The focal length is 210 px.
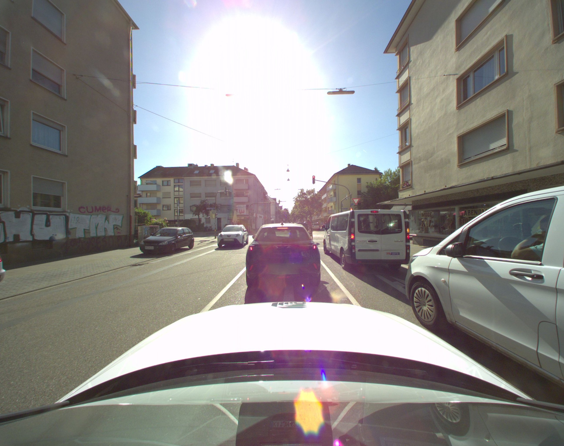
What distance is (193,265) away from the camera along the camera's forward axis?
8093mm

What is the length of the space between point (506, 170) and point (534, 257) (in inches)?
357

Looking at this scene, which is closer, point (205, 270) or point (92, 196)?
point (205, 270)

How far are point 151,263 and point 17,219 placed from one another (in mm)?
5511

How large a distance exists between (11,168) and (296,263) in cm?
1202

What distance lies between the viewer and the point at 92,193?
11.8 metres

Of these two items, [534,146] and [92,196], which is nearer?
[534,146]

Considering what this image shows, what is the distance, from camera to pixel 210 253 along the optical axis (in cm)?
1136

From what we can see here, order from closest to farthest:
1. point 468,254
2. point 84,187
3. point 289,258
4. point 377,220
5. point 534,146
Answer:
point 468,254, point 289,258, point 377,220, point 534,146, point 84,187

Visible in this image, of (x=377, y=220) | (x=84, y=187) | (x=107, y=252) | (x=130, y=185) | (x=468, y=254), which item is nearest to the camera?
(x=468, y=254)

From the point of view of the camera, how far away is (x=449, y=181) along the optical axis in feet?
35.2

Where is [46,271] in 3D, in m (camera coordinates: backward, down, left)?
(-7.19, 1.69, 8.15)

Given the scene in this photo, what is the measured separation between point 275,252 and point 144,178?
54.7m

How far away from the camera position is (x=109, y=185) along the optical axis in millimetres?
12939

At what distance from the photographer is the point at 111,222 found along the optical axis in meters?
13.0

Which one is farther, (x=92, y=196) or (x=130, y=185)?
(x=130, y=185)

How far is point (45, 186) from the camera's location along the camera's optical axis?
377 inches

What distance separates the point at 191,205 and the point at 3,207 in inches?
1262

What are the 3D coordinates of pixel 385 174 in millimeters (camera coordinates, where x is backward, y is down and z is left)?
(-48013, -10687, -22521)

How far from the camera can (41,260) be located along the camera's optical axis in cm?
941

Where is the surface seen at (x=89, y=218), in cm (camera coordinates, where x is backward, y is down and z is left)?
(-1161, -18, 1081)

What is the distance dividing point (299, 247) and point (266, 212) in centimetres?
6939

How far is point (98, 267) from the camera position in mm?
7966
